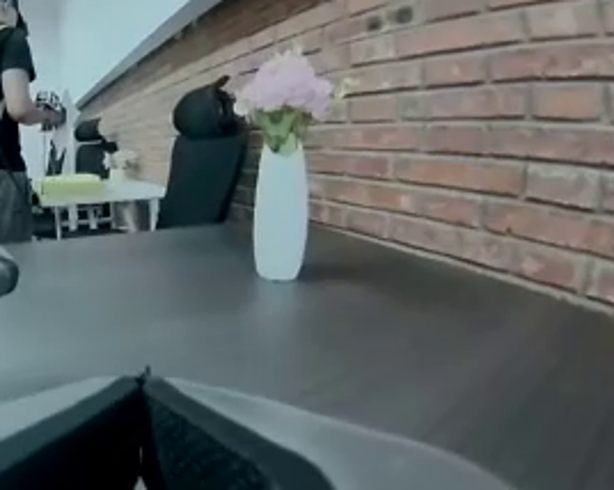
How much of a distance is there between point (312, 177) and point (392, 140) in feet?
0.791

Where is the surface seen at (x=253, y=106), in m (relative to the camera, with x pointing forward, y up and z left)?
(0.392, 0.163, 0.055)

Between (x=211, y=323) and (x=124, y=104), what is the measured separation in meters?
2.120

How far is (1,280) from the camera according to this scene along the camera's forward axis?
6.05 inches

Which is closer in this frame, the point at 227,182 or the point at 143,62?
the point at 227,182

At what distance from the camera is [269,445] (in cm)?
7.4

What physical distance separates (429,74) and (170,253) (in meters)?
0.593

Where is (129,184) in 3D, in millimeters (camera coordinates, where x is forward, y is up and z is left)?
(1623, 317, 910)

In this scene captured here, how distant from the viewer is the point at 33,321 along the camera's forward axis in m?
0.295

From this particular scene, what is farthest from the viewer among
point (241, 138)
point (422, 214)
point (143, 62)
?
point (143, 62)

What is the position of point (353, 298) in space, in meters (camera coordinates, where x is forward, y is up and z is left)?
(0.490, -0.071, -0.063)

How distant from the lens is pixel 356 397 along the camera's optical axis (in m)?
0.295

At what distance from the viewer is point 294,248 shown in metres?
0.514

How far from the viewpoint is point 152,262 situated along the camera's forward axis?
1.769ft

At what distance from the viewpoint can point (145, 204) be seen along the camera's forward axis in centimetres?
144.0

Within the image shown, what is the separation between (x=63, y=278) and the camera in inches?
16.50

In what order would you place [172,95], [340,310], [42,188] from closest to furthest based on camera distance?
[340,310], [42,188], [172,95]

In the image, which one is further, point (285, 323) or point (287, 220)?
point (287, 220)

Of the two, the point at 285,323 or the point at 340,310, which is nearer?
the point at 285,323

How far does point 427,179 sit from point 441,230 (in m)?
0.096

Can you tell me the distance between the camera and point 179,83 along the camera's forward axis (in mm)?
1346

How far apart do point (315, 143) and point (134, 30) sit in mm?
1164

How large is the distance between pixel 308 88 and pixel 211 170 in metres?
0.676
